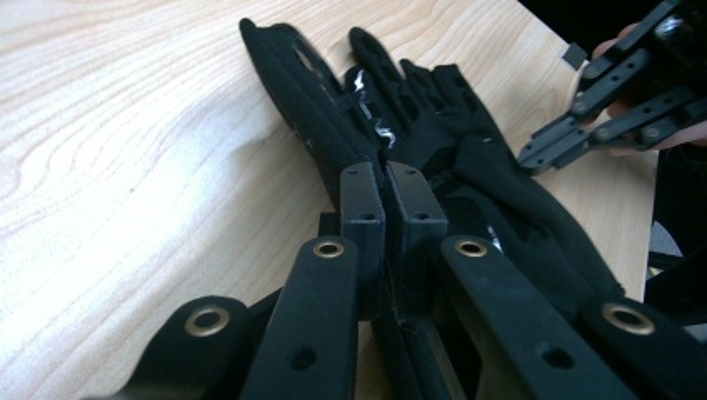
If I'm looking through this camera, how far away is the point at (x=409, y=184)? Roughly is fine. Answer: About 10 cm
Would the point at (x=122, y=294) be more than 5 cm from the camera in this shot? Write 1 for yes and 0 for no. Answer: 1
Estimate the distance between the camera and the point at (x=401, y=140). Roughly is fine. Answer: About 21 cm
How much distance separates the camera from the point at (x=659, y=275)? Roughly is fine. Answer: About 43 cm
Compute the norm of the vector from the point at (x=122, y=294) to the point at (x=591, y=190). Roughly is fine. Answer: About 30 cm
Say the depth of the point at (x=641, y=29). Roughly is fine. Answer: About 20 cm
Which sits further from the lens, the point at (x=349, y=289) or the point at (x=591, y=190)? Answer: The point at (x=591, y=190)
